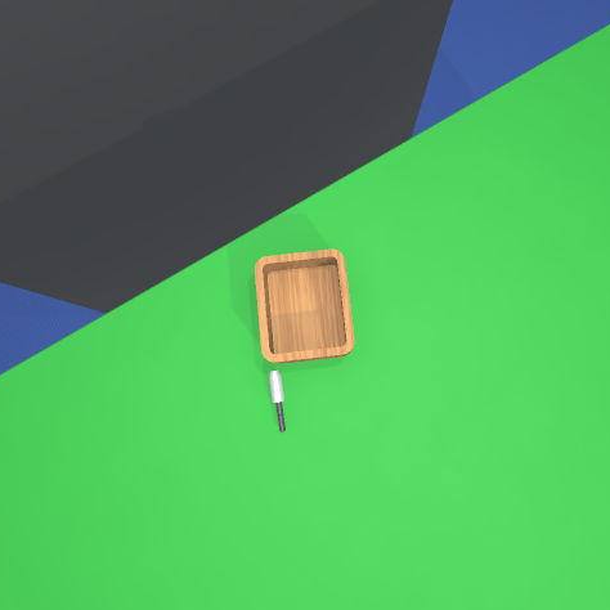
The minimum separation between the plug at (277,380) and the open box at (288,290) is 0.7cm.
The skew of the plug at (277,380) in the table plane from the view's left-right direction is 81°.
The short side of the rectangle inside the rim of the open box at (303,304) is 7.6cm.
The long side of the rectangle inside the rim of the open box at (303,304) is 9.2cm.
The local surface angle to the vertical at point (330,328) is 90°.
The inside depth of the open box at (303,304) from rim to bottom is 3.1cm.
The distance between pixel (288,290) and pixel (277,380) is 9.6cm.
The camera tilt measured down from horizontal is 79°.
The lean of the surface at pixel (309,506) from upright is 90°.
